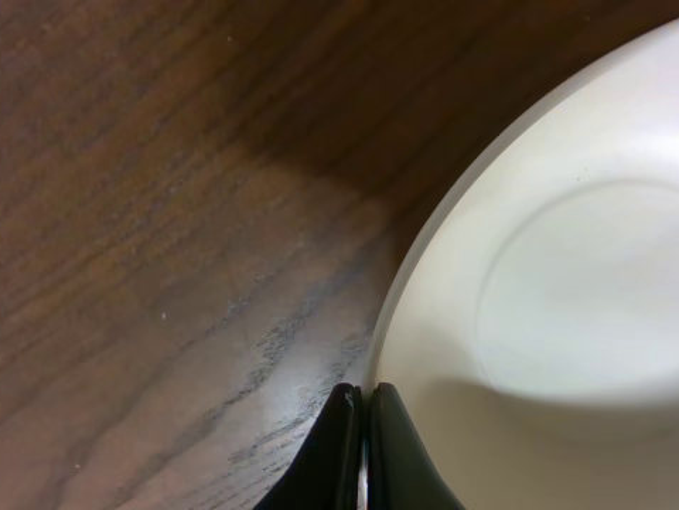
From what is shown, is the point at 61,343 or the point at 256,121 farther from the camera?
the point at 61,343

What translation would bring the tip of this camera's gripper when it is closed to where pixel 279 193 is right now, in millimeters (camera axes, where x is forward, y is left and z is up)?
(50, 23, 54)

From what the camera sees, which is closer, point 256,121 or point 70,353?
point 256,121

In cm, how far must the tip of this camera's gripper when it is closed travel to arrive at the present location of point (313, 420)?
7.4

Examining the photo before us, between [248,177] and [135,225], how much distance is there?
1.58 inches

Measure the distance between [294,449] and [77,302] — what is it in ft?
0.30

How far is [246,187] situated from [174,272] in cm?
3.7

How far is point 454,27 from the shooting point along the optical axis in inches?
5.16

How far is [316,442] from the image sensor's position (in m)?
0.07

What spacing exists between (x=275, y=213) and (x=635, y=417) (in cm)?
14.1

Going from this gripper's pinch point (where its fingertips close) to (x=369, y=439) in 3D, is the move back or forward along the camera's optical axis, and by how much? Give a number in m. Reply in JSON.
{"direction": "back", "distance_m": 0.019}

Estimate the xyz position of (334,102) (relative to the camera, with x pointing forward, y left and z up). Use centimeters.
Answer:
(13.8, 0.1, 4.6)

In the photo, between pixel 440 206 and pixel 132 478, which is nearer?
pixel 440 206

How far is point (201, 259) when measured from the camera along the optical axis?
0.497 ft

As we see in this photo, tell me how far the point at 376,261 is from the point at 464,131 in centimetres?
4.9

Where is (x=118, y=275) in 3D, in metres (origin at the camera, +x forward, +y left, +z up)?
(0.154, 0.072, -0.007)

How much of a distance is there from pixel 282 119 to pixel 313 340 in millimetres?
73

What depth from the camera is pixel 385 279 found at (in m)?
0.15

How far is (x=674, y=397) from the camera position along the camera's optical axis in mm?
152

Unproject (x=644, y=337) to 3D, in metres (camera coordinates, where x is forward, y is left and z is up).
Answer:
(0.153, -0.105, -0.029)

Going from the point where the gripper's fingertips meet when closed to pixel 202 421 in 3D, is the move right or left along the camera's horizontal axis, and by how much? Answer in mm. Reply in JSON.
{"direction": "left", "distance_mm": 52}

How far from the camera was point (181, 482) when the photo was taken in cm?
17.2

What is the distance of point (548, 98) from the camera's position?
131 mm

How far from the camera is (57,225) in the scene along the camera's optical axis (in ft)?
0.49

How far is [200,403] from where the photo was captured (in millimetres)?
164
